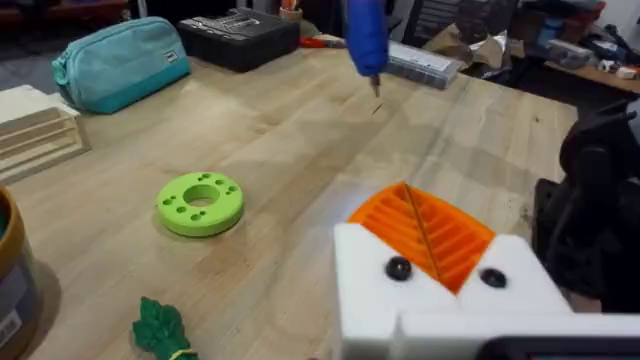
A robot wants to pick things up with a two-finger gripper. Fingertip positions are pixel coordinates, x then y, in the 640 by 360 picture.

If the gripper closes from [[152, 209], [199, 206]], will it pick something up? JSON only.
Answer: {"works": true}

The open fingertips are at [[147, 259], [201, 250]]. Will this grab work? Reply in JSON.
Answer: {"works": false, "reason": "misses"}

